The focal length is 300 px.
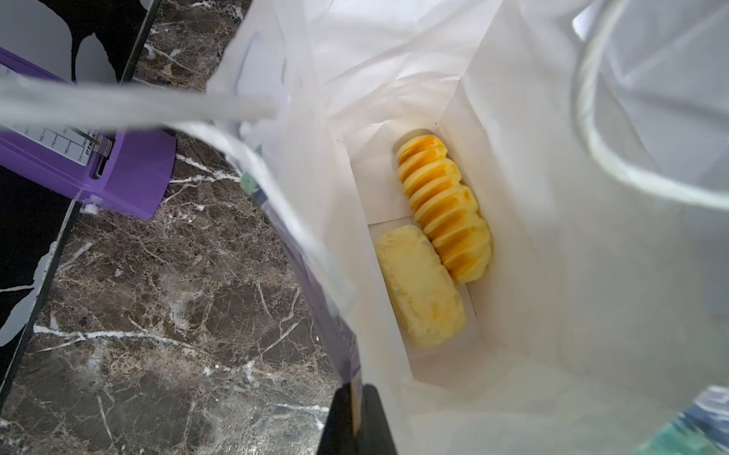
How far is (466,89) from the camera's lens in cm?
25.7

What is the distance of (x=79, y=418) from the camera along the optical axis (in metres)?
0.278

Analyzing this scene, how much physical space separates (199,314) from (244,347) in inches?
2.28

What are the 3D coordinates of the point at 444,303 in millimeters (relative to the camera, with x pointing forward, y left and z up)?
(263, -69, -62)

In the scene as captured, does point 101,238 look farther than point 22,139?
Yes

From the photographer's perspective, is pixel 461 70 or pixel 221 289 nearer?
pixel 461 70

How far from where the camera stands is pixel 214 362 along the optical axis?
298 mm

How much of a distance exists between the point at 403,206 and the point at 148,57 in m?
0.361

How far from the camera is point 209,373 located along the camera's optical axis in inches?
11.65

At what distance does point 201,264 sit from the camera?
31.6 cm

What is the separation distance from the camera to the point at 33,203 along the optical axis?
321 mm

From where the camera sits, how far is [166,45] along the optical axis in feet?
1.196

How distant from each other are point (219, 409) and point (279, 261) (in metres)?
0.150

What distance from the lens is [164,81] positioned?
1.164ft

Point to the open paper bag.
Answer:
[529, 110]

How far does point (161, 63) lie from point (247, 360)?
13.81 inches

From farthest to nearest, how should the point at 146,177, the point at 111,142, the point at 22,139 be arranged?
the point at 146,177 → the point at 111,142 → the point at 22,139

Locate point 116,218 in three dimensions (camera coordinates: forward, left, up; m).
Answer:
(0.318, 0.277, 0.009)
